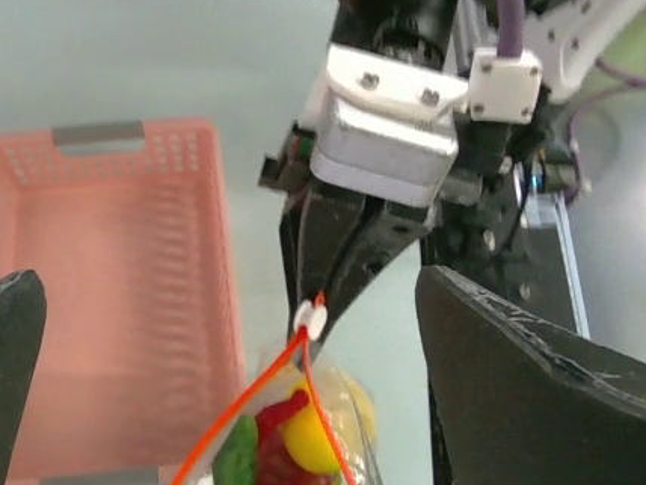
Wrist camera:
Query: Forward distance along the approach axis, fingertips to the yellow fruit at (311, 440)? Give it in centimetres.
Result: approx. 5.3 cm
Query: Relative to where the hand is now, is the yellow fruit at (311, 440) left or right?
Result: right
